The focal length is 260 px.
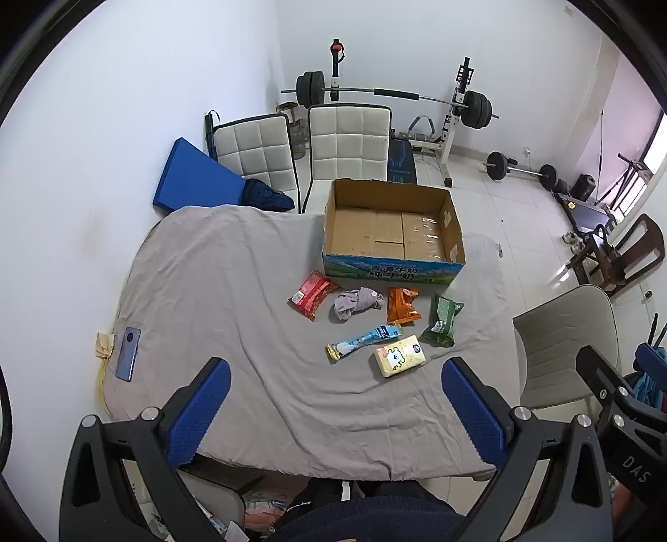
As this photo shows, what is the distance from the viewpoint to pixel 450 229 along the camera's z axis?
2.581ft

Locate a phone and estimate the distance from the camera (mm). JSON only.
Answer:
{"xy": [128, 353], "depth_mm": 620}

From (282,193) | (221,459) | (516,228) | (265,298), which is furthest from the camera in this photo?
(516,228)

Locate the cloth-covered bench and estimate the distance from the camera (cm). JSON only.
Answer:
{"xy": [208, 271], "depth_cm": 80.0}

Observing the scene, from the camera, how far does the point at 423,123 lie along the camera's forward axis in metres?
2.25

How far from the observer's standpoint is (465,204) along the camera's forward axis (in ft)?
6.99

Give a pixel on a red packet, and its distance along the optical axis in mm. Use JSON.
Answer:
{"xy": [312, 294], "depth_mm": 758}

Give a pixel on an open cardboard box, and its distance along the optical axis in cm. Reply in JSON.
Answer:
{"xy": [392, 227], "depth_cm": 88.9}

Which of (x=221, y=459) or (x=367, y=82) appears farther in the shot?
(x=367, y=82)

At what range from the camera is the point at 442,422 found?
586 mm

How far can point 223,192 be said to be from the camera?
3.968ft

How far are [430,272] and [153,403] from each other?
0.93 meters

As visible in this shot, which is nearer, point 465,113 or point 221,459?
point 221,459

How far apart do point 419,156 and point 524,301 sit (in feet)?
6.30

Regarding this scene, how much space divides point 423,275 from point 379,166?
1.00 metres

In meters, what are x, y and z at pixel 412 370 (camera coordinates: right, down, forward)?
(0.216, 0.232, 0.662)

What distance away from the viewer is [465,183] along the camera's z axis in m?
2.30

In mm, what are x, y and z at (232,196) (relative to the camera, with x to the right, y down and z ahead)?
(-570, -499, 1277)

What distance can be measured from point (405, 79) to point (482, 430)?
2.86 meters

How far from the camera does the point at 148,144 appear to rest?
2.378 ft

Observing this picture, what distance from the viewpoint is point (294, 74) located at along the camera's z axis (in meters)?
1.96
